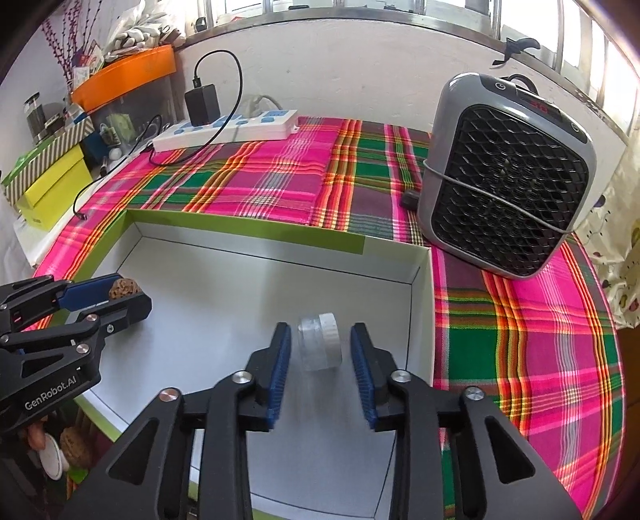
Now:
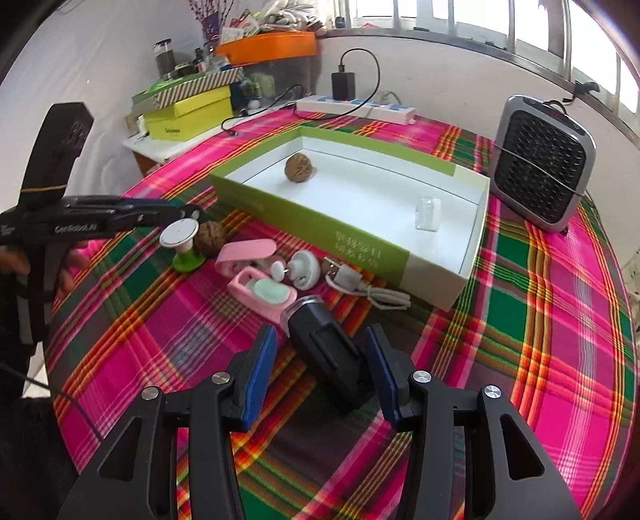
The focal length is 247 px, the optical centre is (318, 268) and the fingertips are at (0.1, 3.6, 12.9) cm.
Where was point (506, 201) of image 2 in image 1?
[453, 253]
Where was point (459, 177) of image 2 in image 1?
[372, 252]
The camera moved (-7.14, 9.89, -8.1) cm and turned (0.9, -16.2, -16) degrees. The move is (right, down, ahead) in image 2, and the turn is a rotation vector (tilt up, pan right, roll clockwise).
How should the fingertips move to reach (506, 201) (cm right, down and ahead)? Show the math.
In image 1: (453, 253)
Lens distortion: too large to triangulate
Depth by eye ≈ 20.9 cm
Right of the camera ≈ 21.0 cm
Down from the camera ≈ -7.4 cm
Offset = (right, down, depth) − fingertips = (21.0, -7.4, 20.9) − (0.1, 3.6, 12.9) = (20.9, -11.0, 8.0) cm
Is that point where the fingertips would close? no
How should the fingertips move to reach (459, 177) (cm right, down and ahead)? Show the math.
In image 1: (372, 252)
Lens distortion: too large to triangulate
Depth by eye ≈ 20.3 cm
Right of the camera ≈ 13.9 cm
Down from the camera ≈ -9.0 cm
Offset = (right, down, depth) − fingertips = (13.9, -9.0, 20.3) − (0.1, 3.6, 12.9) = (13.8, -12.6, 7.4) cm
Is that point where the fingertips would close? no
